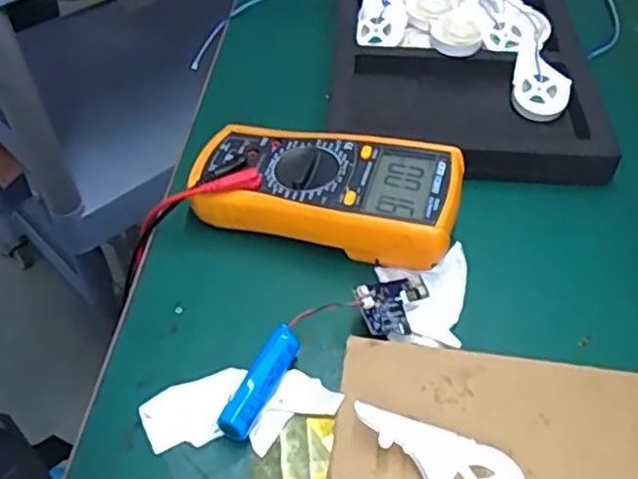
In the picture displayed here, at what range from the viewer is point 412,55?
0.557 meters

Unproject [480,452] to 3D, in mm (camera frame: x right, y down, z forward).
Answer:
(84, 110, 331)

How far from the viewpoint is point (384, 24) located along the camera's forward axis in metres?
0.564

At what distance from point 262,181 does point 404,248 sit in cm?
10.7

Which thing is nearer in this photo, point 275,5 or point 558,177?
point 558,177

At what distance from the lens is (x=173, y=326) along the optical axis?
403 mm

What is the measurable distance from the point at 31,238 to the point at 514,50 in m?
1.001

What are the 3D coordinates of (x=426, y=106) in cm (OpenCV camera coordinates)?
(9.2, -11.3, 54.4)

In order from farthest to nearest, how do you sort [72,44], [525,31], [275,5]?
[72,44], [275,5], [525,31]

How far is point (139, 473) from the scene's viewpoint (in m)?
0.342

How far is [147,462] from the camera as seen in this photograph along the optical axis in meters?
0.345

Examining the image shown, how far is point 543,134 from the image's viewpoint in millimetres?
510

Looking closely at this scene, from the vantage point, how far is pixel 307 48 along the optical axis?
0.594 meters

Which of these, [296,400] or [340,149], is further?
[340,149]

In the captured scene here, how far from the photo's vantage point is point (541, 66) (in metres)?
0.529

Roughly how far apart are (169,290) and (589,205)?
316 mm

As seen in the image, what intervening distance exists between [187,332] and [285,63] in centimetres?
29.4

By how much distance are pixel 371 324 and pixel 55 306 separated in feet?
3.596

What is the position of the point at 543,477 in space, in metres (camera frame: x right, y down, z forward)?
(0.118, 0.124, 0.333)

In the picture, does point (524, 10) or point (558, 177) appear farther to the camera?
point (524, 10)

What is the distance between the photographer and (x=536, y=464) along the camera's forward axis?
1.106ft

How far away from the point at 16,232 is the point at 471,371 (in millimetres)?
1090

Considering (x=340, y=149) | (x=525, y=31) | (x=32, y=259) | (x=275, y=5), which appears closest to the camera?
(x=340, y=149)
